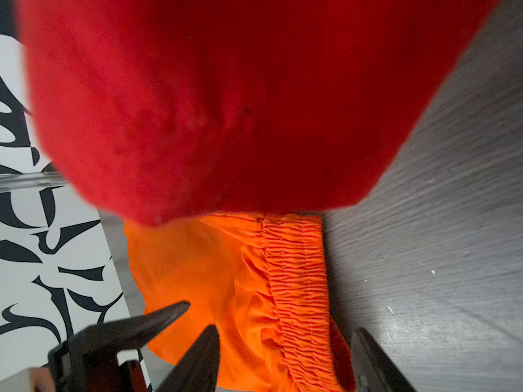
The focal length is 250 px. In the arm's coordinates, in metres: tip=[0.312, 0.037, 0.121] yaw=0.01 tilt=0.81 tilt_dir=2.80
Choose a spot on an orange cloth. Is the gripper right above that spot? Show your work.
Orange cloth: at (287, 360)
Going straight down, the gripper lands at: (393, 251)
Gap right in the image ~ -0.061 m
Gap up in the image ~ -0.094 m
Image right, in the arm's axes = (cos(yaw), sin(yaw)) = (cos(0.01), sin(0.01)) = (1.000, 0.010)
Image up, in the arm's axes = (-sin(yaw), cos(yaw)) = (-0.010, 1.000)
Move = gap right * image right + gap up * image up = -0.061 * (1.000, 0.010) + (-0.094) * (-0.010, 1.000) = (-0.060, -0.095) m
Target = tip + move = (0.312, 0.037) + (-0.060, -0.095) = (0.252, -0.058) m
Distance to move = sqrt((-0.060)**2 + (-0.095)**2) = 0.112 m
Lined up (within 0.02 m)? 0.112 >= 0.02, so no
